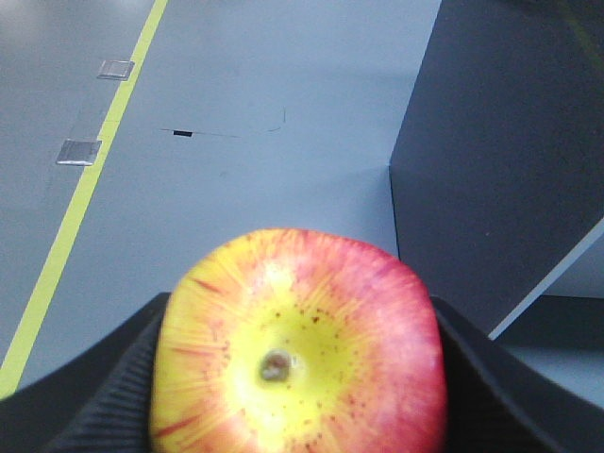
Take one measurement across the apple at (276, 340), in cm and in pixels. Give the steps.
Physical size ≈ 6.3 cm
Endpoints: (159, 340), (439, 340)
Size in the image = 439 - 159 = 280 px
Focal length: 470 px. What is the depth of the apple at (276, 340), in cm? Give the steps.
Distance from the camera = focal length × physical size / size in the image = 470 × 6.3 / 280 = 10.6 cm
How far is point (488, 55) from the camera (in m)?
0.84
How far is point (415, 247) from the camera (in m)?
1.22
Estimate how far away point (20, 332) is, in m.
1.17
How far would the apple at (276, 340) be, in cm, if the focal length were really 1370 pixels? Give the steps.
Distance from the camera = focal length × physical size / size in the image = 1370 × 6.3 / 280 = 30.8 cm
